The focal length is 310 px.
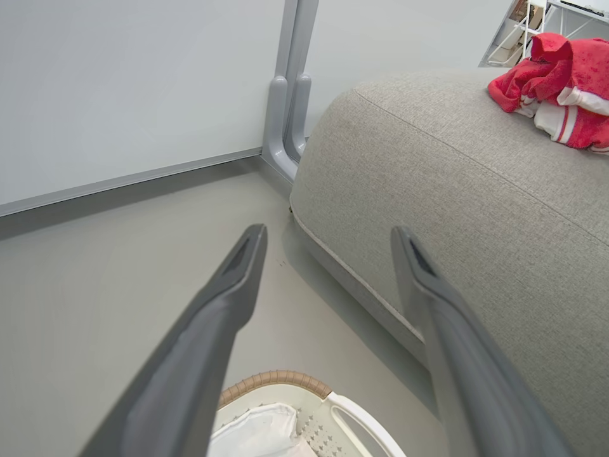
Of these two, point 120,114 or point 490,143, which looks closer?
point 490,143

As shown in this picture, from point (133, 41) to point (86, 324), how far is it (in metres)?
0.391

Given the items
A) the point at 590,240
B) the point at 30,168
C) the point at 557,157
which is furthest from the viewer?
the point at 30,168

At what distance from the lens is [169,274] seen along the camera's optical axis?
1.672 feet

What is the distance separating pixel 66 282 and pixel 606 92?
71.3 centimetres

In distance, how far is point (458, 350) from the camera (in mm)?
63

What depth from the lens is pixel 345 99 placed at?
0.400 metres

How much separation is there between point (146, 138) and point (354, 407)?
499 millimetres

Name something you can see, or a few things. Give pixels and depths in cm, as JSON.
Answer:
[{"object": "grey post", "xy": [280, 94], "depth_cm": 62.5}, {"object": "clothing", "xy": [597, 106], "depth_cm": 28.4}, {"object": "pale wall", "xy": [72, 83], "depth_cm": 40.5}]

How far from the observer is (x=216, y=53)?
1.648 ft

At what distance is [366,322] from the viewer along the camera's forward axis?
52.1cm

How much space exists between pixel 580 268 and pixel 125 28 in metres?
0.583

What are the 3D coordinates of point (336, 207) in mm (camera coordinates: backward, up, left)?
(-420, 29, -46)

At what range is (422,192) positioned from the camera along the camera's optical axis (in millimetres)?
327

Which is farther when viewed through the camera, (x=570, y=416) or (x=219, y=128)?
(x=219, y=128)

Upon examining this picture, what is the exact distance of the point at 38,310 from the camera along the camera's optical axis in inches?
16.82

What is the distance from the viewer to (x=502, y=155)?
0.988 feet

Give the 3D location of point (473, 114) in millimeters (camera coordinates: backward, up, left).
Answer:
(-340, 132, -196)
